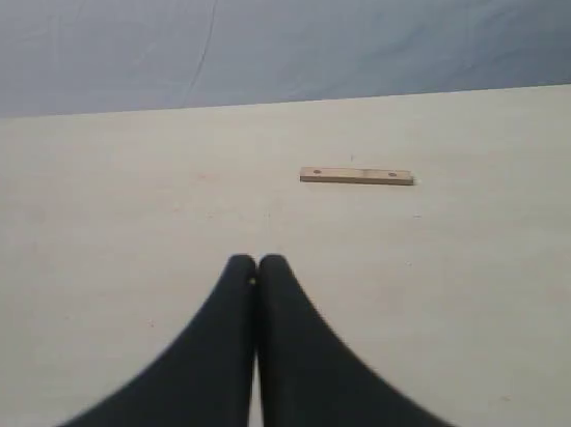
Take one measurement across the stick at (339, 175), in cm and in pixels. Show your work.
Physical size ≈ 11.5 cm
Opposite edges: (299, 174), (413, 178)
Size in the image = sqrt((413 - 299)^2 + (178 - 174)^2) = 114 px
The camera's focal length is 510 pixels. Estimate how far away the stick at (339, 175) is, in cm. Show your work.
Depth = focal length * physical size / size in the image = 510 * 11.5 / 114 = 51.4 cm
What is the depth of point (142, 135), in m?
0.64
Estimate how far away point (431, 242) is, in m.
0.43
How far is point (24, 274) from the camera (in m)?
0.42
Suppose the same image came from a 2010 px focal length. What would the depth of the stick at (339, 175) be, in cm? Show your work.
Depth = focal length * physical size / size in the image = 2010 * 11.5 / 114 = 202.8 cm
